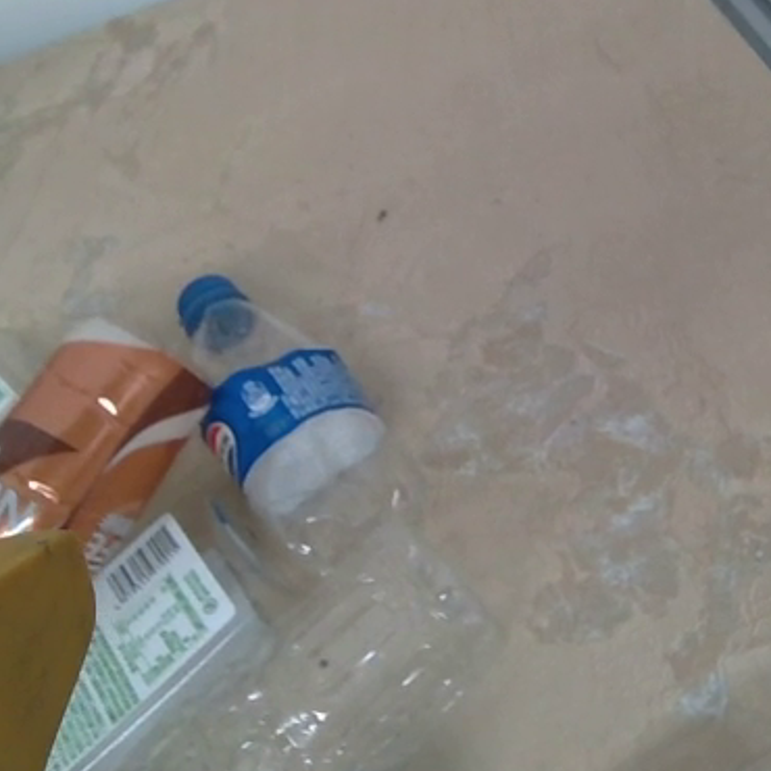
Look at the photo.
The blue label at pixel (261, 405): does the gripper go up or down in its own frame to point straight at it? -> Down
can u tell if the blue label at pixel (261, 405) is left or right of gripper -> Left
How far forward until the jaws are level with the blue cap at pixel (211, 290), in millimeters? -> 262 mm
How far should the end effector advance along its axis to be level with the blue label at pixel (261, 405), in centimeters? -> 19.4 cm
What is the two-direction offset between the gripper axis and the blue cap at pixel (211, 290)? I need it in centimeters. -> 13.2 cm left, then 10.2 cm down
